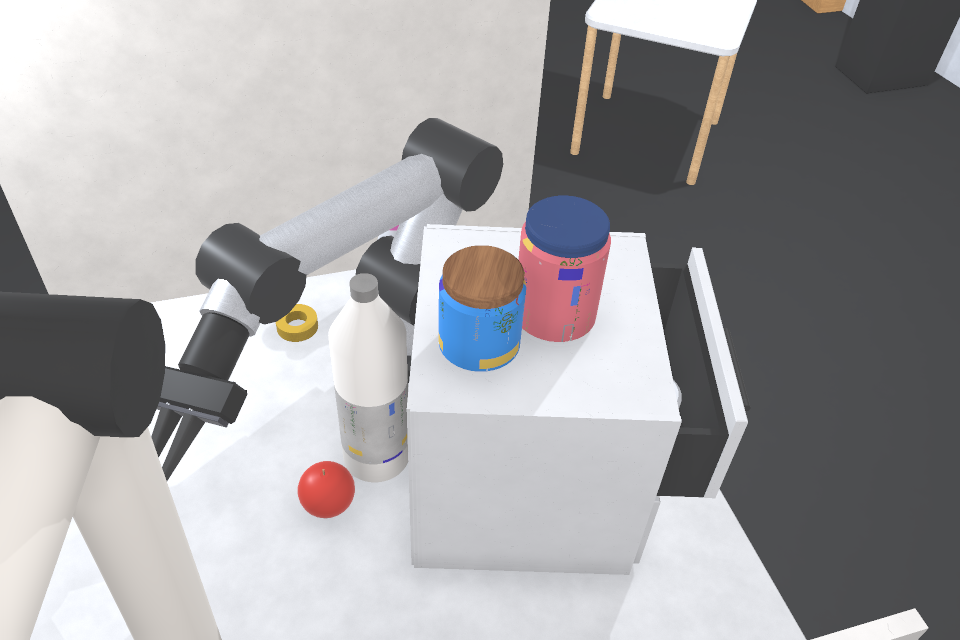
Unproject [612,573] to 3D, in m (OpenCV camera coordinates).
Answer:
(0.159, 0.304, 1.014)

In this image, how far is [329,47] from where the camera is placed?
135.3 cm

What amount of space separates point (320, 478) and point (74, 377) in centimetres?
60.6

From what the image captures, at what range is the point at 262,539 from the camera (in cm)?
102.8

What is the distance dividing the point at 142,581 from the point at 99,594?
0.47 m

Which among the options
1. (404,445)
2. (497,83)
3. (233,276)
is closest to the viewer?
(233,276)

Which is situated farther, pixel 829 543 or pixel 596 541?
pixel 829 543

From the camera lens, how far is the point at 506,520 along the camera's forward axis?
3.060ft

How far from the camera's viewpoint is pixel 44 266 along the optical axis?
4.865 ft

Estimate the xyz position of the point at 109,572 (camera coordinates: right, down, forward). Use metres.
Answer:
(-0.250, 0.170, 0.569)

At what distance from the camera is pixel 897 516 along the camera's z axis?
1.81m

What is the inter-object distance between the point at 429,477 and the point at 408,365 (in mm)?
333

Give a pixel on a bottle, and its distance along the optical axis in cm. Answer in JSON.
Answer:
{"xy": [370, 383], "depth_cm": 95.3}

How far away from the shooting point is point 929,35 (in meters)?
2.96

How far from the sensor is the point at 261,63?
4.392 feet

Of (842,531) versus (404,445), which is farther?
(842,531)

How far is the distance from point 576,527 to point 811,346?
1.43 metres

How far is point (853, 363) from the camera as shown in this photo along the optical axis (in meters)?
2.12
